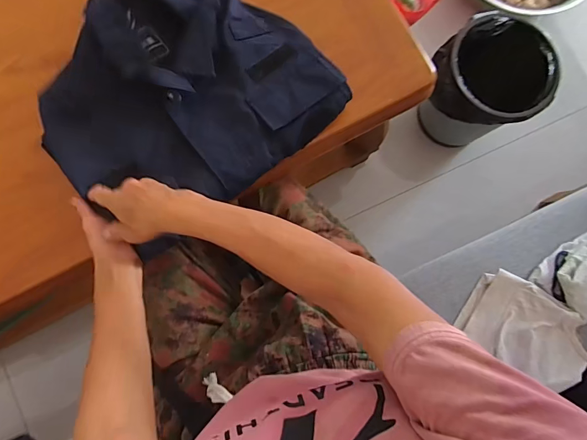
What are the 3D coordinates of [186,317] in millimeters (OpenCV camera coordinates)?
(-152, 138, 546)

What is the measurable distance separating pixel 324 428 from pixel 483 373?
0.412 ft

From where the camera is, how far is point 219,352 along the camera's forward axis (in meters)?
0.517

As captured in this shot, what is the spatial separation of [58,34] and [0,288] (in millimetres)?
372

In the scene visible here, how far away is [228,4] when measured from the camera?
1.801 feet

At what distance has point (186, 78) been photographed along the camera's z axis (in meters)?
0.515

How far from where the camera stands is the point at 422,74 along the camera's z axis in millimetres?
592

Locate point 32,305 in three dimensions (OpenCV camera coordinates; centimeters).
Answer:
(-57.9, 18.9, 85.5)

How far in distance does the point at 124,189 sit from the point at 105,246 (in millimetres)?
86

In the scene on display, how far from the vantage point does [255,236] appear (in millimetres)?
350

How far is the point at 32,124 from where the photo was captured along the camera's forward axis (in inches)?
22.03

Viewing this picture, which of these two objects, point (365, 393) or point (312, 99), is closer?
point (365, 393)

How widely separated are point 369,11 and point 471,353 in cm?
51.9

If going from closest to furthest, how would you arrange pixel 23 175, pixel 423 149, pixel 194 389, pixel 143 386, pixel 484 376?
pixel 484 376
pixel 143 386
pixel 194 389
pixel 23 175
pixel 423 149

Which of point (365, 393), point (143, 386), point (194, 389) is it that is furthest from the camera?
point (194, 389)

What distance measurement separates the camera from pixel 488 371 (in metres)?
0.224

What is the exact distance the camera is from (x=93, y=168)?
19.80 inches

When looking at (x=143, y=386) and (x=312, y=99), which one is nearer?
(x=143, y=386)

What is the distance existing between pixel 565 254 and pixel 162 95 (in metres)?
0.616

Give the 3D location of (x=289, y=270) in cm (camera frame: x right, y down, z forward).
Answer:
(-0.4, 4.5, 34.0)

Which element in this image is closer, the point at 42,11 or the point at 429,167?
the point at 42,11

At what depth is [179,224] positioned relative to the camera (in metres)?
0.371

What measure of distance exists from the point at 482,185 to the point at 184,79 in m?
1.074
